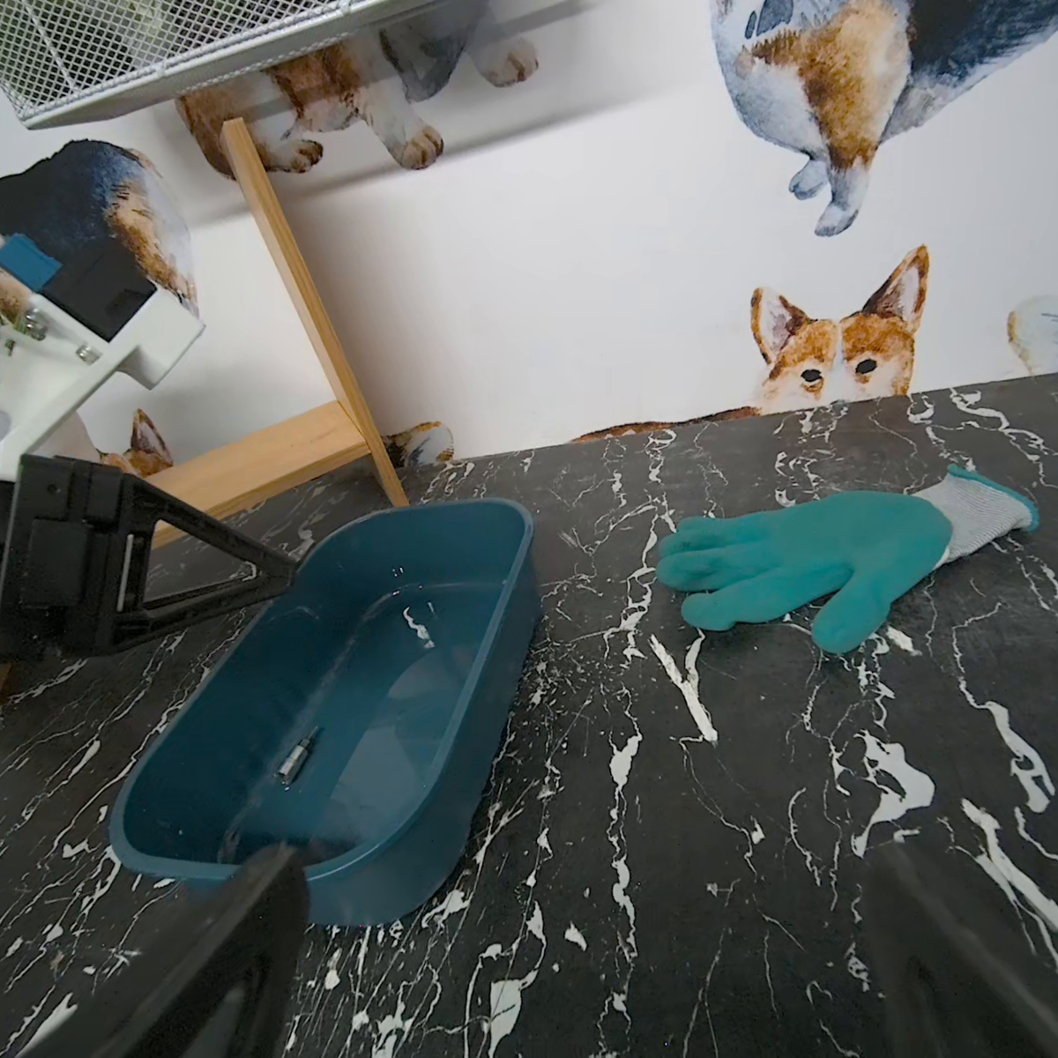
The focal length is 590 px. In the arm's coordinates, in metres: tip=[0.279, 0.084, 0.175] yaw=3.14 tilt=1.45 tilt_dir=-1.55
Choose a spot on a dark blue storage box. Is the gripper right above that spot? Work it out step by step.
Dark blue storage box: at (379, 659)
Where the gripper would land: below the image
Offset right in the image ≈ -0.186 m
Offset up in the image ≈ 0.246 m
Image right, in the arm's axes = (cos(yaw), sin(yaw)) = (cos(3.14), sin(3.14)) = (-1.000, 0.002)
Image up, in the arm's axes = (-sin(yaw), cos(yaw)) = (-0.002, -1.000)
Move = offset right · image right + offset up · image up = -0.186 · (-1.000, 0.002) + 0.246 · (-0.002, -1.000) = (0.186, -0.246) m
Target = tip + move = (0.279, 0.084) + (0.186, -0.246) = (0.465, -0.162) m
Distance to move = √(0.186² + (-0.246)²) = 0.308 m
Lined up (within 0.02 m)? 0.308 ≥ 0.02, so no
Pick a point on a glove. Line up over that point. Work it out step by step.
Glove: at (855, 545)
Where the gripper would land: below the image
Offset right in the image ≈ 0.134 m
Offset up in the image ≈ 0.250 m
Image right, in the arm's axes = (cos(yaw), sin(yaw)) = (cos(3.14), sin(3.14)) = (-1.000, 0.002)
Image up, in the arm's axes = (-sin(yaw), cos(yaw)) = (-0.002, -1.000)
Move = offset right · image right + offset up · image up = 0.134 · (-1.000, 0.002) + 0.250 · (-0.002, -1.000) = (-0.135, -0.250) m
Target = tip + move = (0.279, 0.084) + (-0.135, -0.250) = (0.144, -0.166) m
Distance to move = √((-0.135)² + (-0.250)²) = 0.284 m
Already lined up (within 0.02 m)? 0.284 ≥ 0.02, so no
